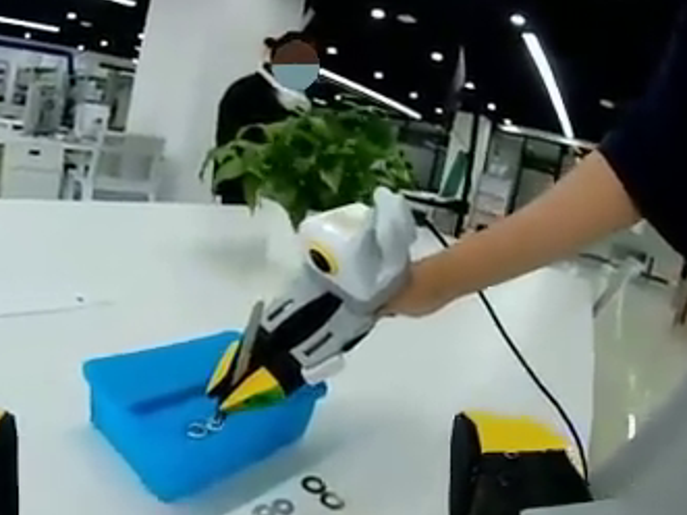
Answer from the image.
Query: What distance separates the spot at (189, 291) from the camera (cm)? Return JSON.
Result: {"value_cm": 61.8}
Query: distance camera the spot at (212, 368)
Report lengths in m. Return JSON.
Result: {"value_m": 0.394}
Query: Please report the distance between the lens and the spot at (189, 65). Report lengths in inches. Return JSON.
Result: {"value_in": 119.5}
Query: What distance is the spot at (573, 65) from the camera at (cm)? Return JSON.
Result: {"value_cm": 424.5}
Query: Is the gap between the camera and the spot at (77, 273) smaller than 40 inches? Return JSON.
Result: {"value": true}
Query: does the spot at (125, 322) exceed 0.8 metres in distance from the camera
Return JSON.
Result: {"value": false}
